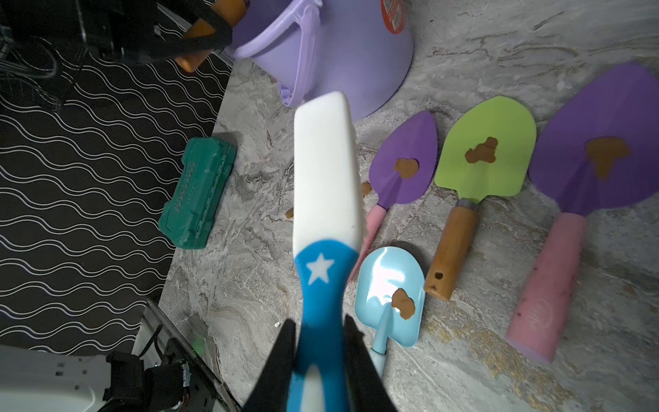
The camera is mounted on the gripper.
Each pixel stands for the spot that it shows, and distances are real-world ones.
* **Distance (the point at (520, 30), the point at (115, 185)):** 31.2 inches
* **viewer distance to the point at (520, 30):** 9.5 inches
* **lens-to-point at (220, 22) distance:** 8.0 inches
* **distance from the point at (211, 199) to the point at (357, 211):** 19.0 inches
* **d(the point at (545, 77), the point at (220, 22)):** 12.0 inches
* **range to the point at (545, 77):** 8.6 inches
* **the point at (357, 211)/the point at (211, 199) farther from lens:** The point at (211, 199)
